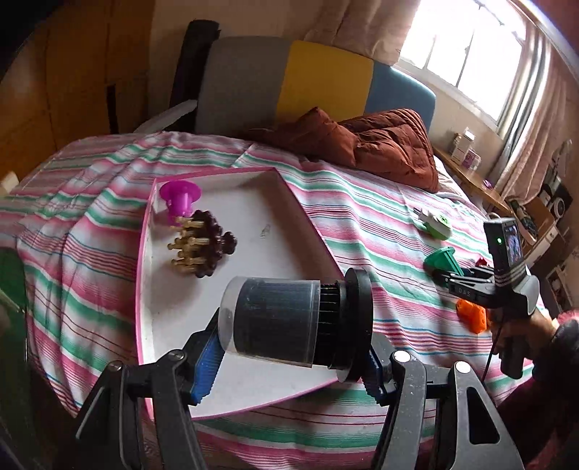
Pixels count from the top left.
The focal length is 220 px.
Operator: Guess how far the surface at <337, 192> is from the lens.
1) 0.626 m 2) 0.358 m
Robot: 2
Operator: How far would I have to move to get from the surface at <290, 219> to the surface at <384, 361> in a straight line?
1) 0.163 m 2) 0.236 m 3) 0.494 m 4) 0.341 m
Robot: 2
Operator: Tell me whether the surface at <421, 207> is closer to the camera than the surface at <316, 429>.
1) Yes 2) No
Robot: 2
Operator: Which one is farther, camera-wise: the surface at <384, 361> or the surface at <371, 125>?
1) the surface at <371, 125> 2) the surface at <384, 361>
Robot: 1
